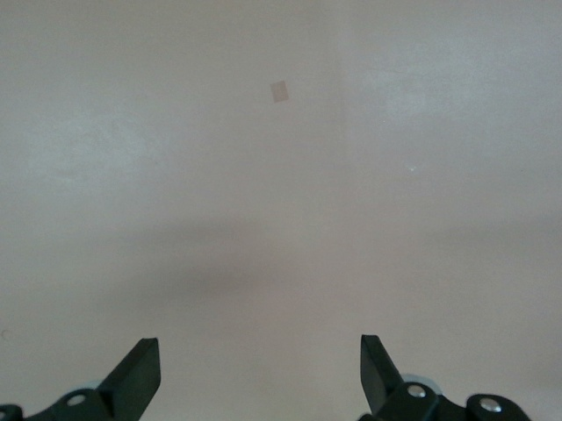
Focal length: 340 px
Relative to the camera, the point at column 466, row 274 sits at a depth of 0.572 metres.
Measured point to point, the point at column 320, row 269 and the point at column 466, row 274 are 0.246 metres apart.
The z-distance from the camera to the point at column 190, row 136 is 0.554 metres.
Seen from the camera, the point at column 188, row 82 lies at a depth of 0.538 metres.
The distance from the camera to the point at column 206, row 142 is 0.555 metres.
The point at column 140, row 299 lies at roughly 0.615 metres from the camera.
